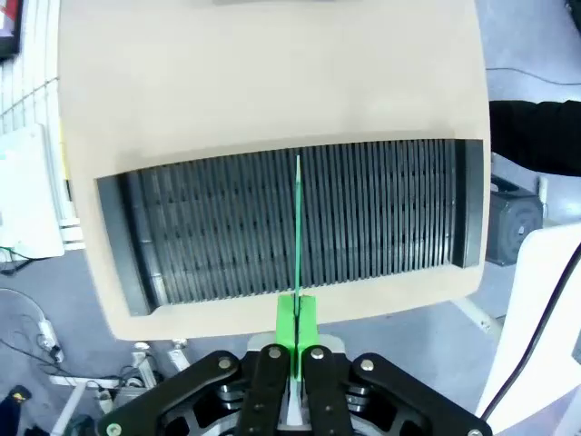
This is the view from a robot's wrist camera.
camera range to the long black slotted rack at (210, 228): 37.9 cm
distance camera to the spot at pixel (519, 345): 54.6 cm
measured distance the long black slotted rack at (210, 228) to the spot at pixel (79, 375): 176.5 cm
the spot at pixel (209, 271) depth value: 39.3 cm
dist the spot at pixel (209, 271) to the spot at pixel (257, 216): 9.2 cm
